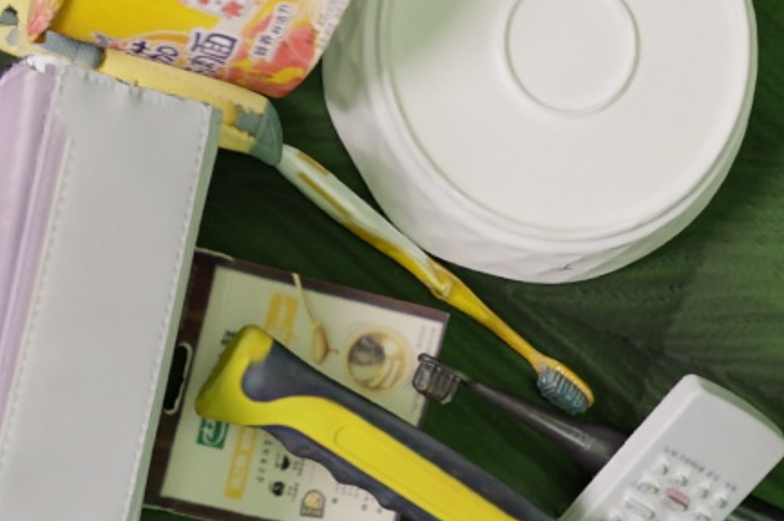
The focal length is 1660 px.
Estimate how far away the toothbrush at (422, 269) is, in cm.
75.1
